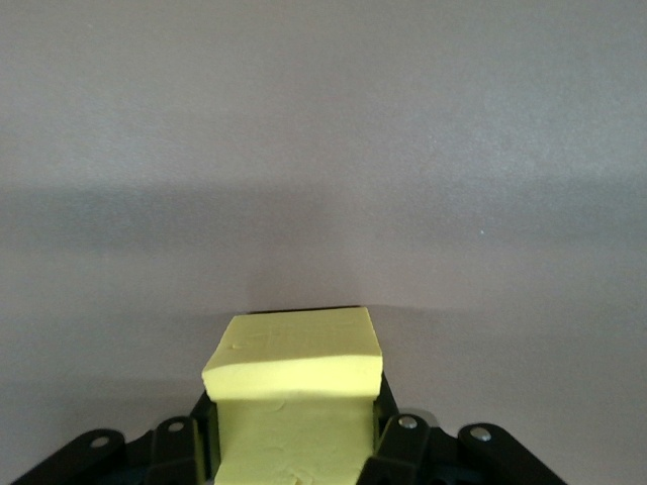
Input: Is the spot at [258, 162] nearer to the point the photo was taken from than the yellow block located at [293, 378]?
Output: No.
